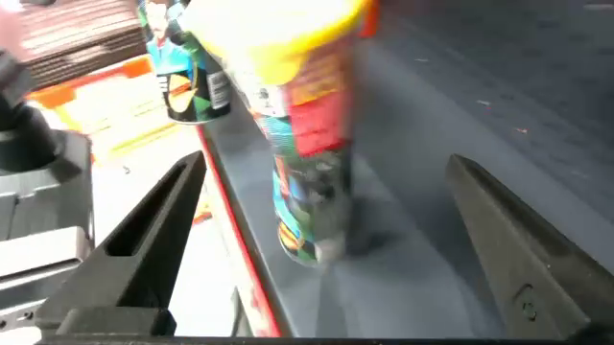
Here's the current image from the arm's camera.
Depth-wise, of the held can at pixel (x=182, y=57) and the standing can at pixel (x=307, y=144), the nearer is the standing can.
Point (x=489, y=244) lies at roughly 94 millimeters from the camera.
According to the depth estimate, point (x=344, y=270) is 273 millimeters from the camera.
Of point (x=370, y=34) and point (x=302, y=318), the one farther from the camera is point (x=370, y=34).
